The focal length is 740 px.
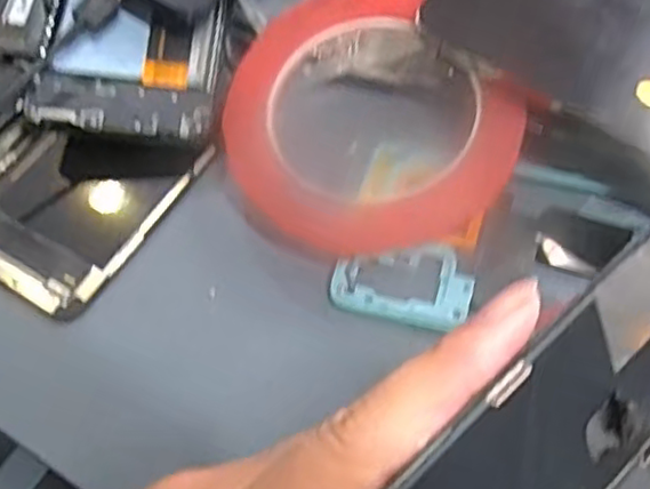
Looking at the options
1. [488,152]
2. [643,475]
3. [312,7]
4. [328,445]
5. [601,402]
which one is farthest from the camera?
[312,7]

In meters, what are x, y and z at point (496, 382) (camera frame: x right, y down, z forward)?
(0.038, 0.031, 0.162)

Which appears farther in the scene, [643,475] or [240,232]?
[240,232]

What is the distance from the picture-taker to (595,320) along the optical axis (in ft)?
0.582

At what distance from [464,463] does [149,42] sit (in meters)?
0.217

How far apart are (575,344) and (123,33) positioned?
22.1 centimetres

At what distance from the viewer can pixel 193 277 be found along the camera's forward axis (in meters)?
0.281

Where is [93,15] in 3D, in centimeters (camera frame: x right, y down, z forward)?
(-9.0, -8.9, 29.5)

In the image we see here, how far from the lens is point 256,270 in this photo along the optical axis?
0.281 metres

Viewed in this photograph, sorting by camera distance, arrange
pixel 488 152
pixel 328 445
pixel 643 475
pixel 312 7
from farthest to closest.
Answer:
pixel 312 7 > pixel 488 152 > pixel 643 475 > pixel 328 445

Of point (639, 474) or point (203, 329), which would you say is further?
point (203, 329)

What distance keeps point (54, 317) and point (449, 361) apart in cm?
17.0

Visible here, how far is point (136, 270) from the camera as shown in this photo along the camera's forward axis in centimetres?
28.5

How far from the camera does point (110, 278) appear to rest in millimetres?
284

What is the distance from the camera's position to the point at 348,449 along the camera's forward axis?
0.518 ft

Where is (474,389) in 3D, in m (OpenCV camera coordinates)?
(0.033, 0.032, 0.161)

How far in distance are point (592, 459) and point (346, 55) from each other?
196 mm

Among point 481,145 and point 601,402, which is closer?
point 601,402

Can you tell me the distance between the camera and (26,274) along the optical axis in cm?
28.3

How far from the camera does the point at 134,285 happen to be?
28.1 centimetres

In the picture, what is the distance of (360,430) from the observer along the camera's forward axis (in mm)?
159

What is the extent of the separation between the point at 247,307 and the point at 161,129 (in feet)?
0.258

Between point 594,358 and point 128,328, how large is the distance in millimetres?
165
